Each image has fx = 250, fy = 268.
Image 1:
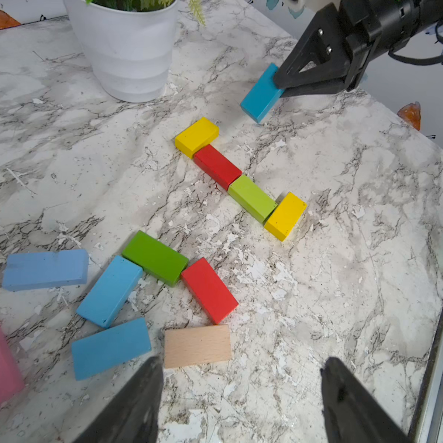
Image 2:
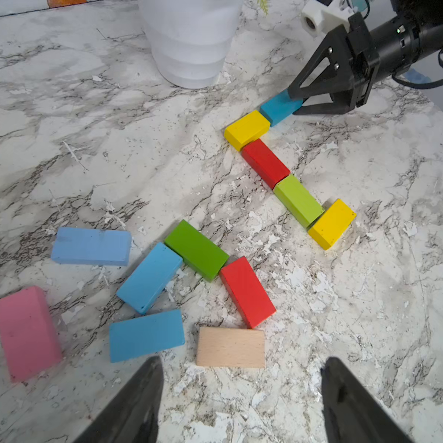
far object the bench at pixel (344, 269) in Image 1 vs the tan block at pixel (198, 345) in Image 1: The bench.
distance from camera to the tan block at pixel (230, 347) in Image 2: 21.6 cm.
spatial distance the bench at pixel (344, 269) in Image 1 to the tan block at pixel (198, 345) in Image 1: 20.2 cm.
